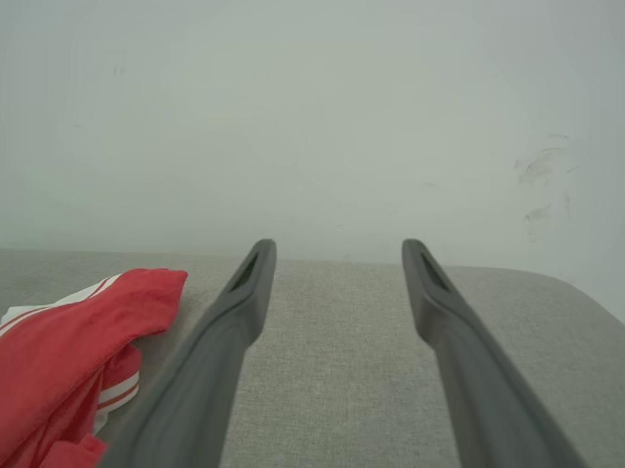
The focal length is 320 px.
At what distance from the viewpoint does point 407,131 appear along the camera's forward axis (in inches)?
20.97

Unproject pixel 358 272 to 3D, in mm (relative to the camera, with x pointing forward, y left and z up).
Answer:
(421, -62, -51)

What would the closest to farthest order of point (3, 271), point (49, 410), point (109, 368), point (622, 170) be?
point (49, 410) → point (109, 368) → point (3, 271) → point (622, 170)

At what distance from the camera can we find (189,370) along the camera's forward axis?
6.6 cm

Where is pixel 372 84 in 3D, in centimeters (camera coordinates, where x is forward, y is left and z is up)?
(51.1, -9.9, 24.7)

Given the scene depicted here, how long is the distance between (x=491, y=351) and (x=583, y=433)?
24.7cm

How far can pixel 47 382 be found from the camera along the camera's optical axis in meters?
0.179

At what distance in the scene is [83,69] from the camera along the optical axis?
55.6 centimetres

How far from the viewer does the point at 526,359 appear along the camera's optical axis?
10.67 inches

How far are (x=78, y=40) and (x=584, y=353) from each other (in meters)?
0.837

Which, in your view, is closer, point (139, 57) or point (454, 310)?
point (454, 310)

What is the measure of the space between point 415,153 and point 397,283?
269 millimetres

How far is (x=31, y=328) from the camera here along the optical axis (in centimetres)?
21.0

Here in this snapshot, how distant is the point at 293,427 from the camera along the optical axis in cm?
21.6

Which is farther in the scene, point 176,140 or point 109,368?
point 176,140

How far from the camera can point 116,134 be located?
595 mm

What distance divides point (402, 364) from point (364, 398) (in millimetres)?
49

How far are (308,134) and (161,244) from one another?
0.383m

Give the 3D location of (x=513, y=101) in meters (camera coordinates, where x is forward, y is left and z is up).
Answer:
(0.492, -0.334, 0.221)

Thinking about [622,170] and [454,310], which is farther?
[622,170]

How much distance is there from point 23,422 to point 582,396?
0.375 m

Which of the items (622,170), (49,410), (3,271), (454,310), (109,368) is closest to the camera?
(454,310)

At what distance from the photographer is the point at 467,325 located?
0.070m
